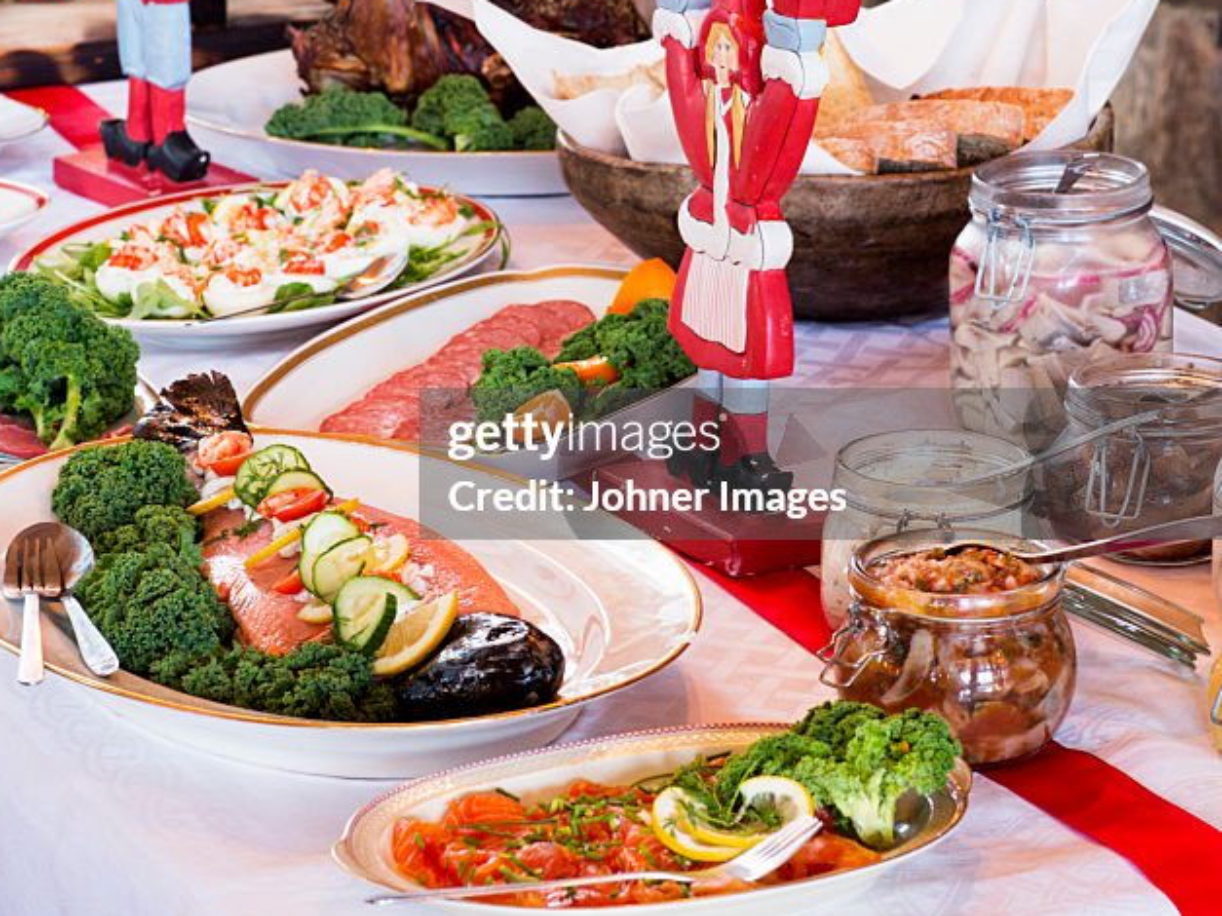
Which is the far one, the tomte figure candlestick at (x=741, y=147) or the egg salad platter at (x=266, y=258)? The egg salad platter
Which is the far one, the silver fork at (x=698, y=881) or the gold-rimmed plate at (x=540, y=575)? The gold-rimmed plate
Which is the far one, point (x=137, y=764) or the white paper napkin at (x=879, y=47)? The white paper napkin at (x=879, y=47)
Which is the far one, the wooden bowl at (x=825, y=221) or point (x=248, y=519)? The wooden bowl at (x=825, y=221)
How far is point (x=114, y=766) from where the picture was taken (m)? About 1.537 m
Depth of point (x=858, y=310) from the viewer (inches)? About 79.4 in
